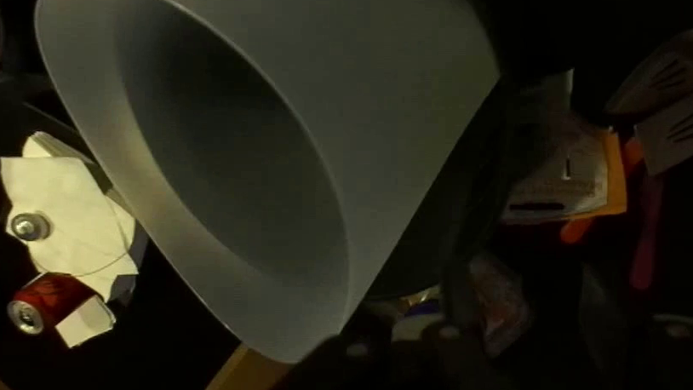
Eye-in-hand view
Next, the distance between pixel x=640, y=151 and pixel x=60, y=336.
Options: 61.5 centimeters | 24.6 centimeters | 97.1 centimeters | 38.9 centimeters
97.1 centimeters
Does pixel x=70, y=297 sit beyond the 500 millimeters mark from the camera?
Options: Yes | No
Yes
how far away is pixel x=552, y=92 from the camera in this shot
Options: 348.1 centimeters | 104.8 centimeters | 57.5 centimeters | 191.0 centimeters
57.5 centimeters
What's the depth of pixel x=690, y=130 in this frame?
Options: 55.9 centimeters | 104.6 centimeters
55.9 centimeters
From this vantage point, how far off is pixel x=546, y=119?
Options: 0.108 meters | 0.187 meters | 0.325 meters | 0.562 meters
0.562 meters
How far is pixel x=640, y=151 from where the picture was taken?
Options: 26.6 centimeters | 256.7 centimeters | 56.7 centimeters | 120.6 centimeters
56.7 centimeters
